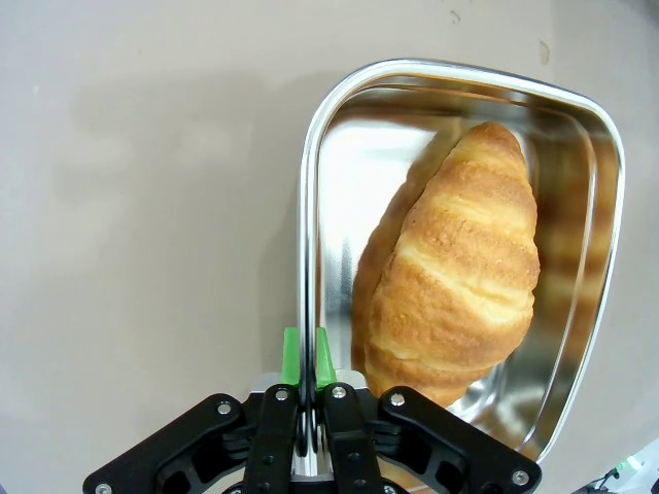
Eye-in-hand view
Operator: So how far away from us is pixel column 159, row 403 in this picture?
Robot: Its depth is about 17.0 cm.
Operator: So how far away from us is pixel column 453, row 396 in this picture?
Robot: Its depth is about 14.2 cm.
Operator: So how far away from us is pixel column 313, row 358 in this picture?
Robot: Its depth is about 12.4 cm.
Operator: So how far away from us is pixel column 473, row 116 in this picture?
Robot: Its depth is about 14.2 cm.
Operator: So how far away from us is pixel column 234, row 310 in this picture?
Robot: Its depth is about 16.0 cm.
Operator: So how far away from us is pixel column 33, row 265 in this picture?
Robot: Its depth is about 13.7 cm.
